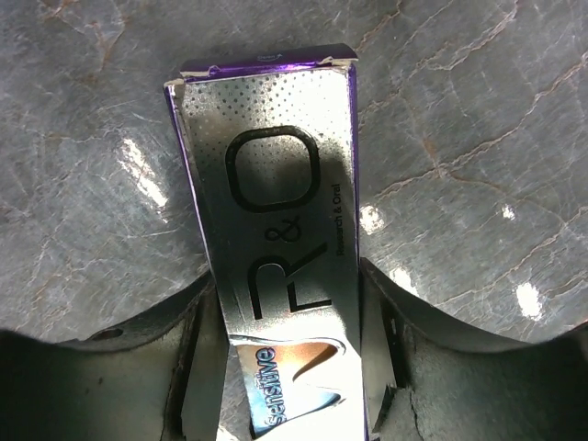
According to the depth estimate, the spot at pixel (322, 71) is 9.1 centimeters from the camera.
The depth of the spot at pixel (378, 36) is 12.9 centimeters.
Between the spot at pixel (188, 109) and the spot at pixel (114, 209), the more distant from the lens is the spot at pixel (114, 209).
